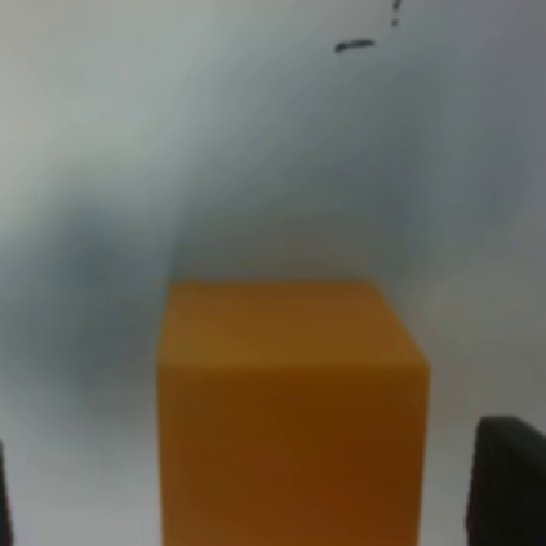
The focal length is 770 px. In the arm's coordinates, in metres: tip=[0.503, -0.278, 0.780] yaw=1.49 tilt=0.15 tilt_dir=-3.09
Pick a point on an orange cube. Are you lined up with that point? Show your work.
Orange cube: pixel (296, 384)
Going straight down, the gripper lands at: (230, 469)
Gap right in the picture ≈ 0.009 m
Gap up in the picture ≈ 0.018 m
Picture right, in the arm's axes = (cos(yaw), sin(yaw)) = (cos(1.49), sin(1.49)) = (0.081, 0.997)
Picture up, in the arm's axes = (-sin(yaw), cos(yaw)) = (-0.997, 0.081)
Move = gap right * picture right + gap up * picture up = 0.009 * (0.081, 0.997) + 0.018 * (-0.997, 0.081) = (-0.017, 0.010) m
New position = tip + move = (0.503, -0.278) + (-0.017, 0.010) = (0.486, -0.268) m
Distance to move = sqrt((-0.017)^2 + 0.010^2) = 0.01972 m
Lined up (within 0.02 m)? 0.01972 < 0.02, so yes
